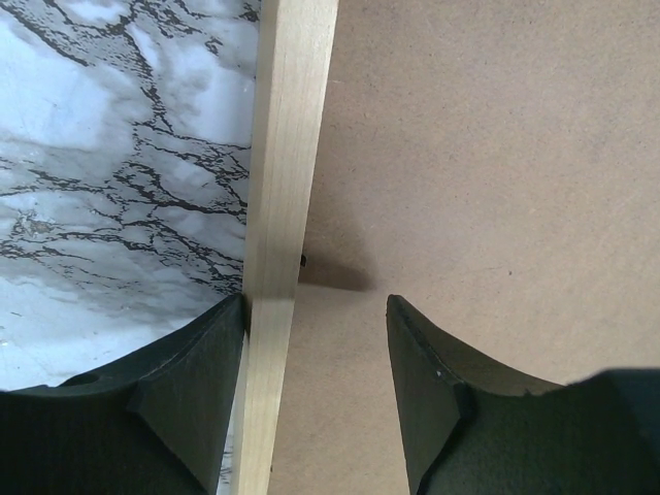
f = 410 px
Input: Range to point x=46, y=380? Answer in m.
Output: 0.137 m
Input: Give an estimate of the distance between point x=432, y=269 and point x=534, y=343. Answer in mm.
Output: 98 mm
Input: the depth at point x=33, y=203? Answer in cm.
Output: 10.7 cm
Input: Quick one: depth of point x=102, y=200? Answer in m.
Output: 0.114 m
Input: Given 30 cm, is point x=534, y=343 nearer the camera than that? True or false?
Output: True
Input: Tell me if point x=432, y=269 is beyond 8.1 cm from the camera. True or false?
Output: True
